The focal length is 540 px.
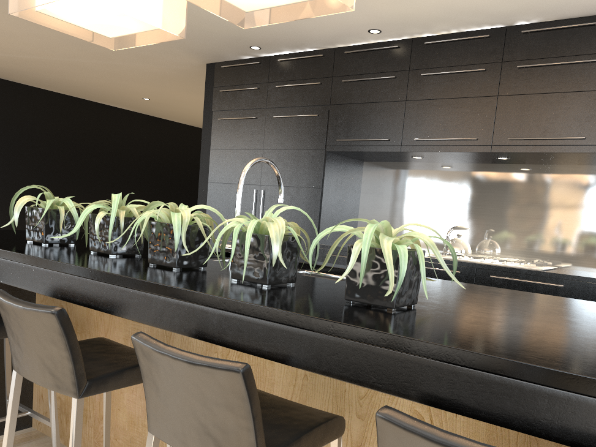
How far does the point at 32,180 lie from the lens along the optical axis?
786 centimetres

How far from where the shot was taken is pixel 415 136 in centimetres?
435

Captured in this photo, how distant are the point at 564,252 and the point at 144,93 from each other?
5.75 m

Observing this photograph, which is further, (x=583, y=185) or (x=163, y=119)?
(x=163, y=119)

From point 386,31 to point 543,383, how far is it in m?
3.90

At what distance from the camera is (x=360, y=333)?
106cm

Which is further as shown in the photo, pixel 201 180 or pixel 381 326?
pixel 201 180

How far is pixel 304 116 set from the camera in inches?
196

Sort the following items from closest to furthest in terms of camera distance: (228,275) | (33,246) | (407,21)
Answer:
(228,275) < (33,246) < (407,21)

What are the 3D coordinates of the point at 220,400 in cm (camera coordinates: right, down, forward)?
(-17, 39, 116)

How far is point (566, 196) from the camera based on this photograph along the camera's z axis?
4.32 metres

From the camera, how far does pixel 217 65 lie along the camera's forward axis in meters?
5.64

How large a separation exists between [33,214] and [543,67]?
335 centimetres

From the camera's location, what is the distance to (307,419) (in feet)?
4.56

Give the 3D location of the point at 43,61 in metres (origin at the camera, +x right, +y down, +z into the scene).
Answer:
(-2.86, -1.81, 6.31)

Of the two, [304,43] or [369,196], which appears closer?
[304,43]

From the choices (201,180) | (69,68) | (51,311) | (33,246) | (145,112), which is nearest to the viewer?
(51,311)

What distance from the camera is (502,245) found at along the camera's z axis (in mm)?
4586

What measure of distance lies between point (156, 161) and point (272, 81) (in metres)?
4.95

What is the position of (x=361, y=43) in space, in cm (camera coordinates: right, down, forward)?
(53, -149, 469)

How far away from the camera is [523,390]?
2.89 ft

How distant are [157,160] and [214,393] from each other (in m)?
8.90

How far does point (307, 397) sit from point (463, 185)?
3.43 m
